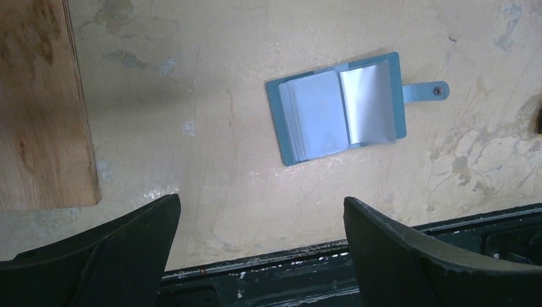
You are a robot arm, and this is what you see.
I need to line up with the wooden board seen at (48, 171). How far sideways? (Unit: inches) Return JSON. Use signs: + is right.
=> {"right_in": -9.1}
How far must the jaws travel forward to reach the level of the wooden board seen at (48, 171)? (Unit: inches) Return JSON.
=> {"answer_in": 3.9}
